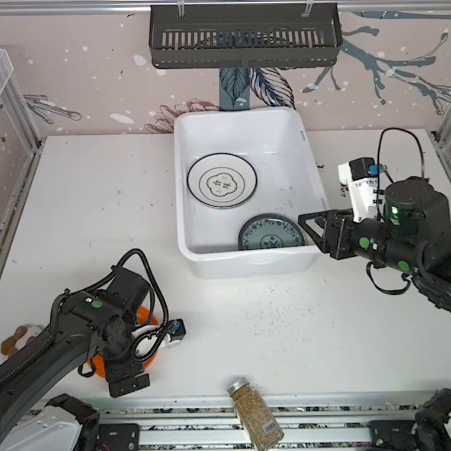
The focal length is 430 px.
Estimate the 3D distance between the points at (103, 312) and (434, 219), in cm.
45.3
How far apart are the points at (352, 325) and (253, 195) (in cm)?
37.6
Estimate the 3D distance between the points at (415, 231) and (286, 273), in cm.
45.3
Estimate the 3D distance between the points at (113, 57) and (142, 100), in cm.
15.2
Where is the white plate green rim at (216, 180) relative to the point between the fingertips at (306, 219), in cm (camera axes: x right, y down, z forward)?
-14.9, -6.0, 40.0
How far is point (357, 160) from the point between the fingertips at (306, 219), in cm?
14.1
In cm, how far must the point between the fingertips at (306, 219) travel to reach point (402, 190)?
19.8
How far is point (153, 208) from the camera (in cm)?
108.9
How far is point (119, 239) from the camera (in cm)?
104.2
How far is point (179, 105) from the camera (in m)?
1.20
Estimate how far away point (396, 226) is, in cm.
53.8
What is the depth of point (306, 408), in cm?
81.3
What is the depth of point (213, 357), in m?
0.85
